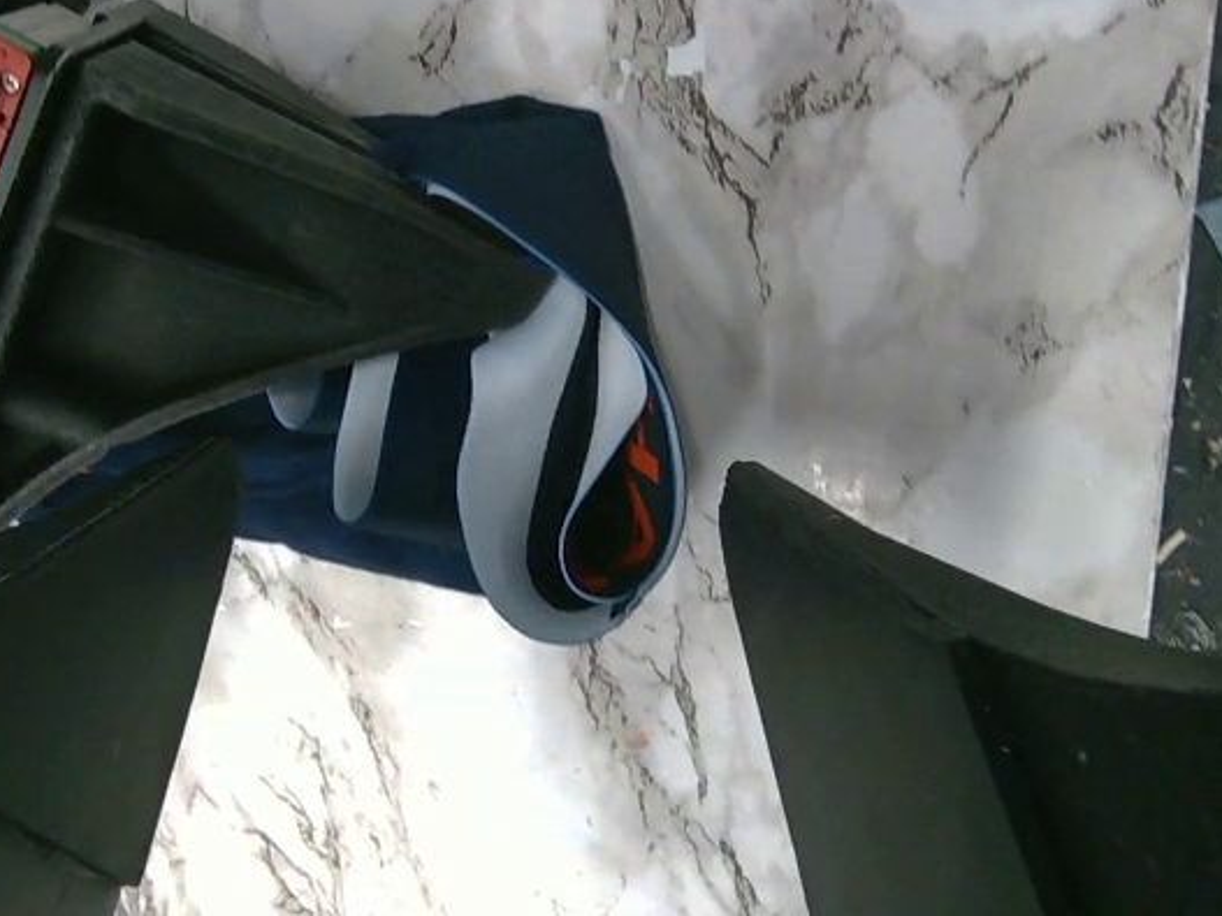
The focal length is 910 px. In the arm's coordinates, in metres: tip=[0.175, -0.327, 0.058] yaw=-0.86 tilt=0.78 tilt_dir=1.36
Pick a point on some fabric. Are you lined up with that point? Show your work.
Fabric: pixel (499, 464)
Spot straight below the gripper: (505, 455)
Gap right in the image: about -0.001 m
Gap up in the image: about -0.003 m
Image right, in the arm's axes = (cos(yaw), sin(yaw)) = (cos(-0.86), sin(-0.86)) = (0.652, -0.758)
Image up, in the arm's axes = (-sin(yaw), cos(yaw)) = (0.758, 0.652)
Move = gap right * image right + gap up * image up = -0.001 * (0.652, -0.758) + (-0.003) * (0.758, 0.652) = (-0.003, -0.001) m
New position = tip + move = (0.175, -0.327) + (-0.003, -0.001) = (0.172, -0.328) m
Length of the move = sqrt((-0.003)^2 + (-0.001)^2) = 0.003 m
Lined up (within 0.02 m)? 0.003 < 0.02, so yes
